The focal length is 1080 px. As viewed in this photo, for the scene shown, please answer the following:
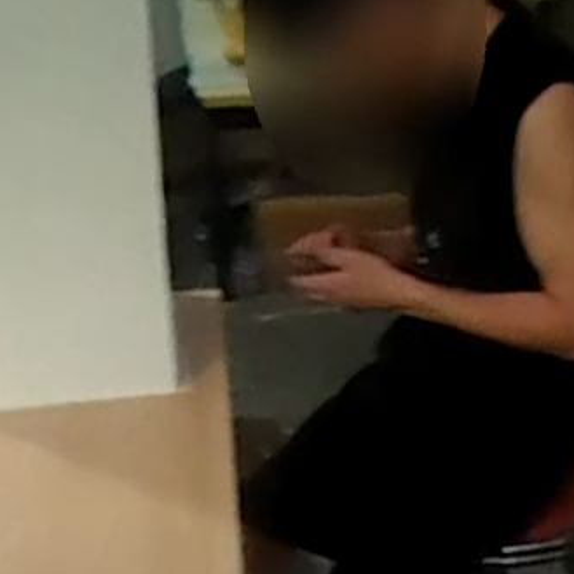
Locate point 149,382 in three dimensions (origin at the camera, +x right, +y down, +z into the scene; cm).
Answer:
(-16.8, 11.7, 130.4)

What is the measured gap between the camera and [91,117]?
118.0 centimetres

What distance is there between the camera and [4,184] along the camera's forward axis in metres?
1.24

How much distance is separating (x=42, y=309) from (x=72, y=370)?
0.09 m

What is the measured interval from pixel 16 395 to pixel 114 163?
0.36 meters

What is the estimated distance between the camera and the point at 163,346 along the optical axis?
127.7 cm

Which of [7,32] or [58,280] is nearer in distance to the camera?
[7,32]

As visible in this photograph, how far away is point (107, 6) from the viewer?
3.707 ft

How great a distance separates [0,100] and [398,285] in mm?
507

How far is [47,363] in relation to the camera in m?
1.34

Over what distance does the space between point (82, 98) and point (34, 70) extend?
62mm

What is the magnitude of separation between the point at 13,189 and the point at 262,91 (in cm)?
84.3

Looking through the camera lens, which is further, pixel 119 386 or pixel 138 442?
pixel 119 386

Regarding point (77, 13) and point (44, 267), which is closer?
point (77, 13)

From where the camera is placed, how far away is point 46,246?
1263 millimetres

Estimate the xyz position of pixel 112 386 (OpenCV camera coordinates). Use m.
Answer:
(-0.216, 0.123, 1.322)

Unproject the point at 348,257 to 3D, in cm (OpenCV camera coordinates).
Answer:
(7.4, -3.6, 132.6)

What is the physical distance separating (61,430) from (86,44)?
42.6 centimetres

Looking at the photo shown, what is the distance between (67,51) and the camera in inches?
45.56

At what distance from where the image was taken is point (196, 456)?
113.7 centimetres

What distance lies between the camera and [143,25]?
1.16 meters
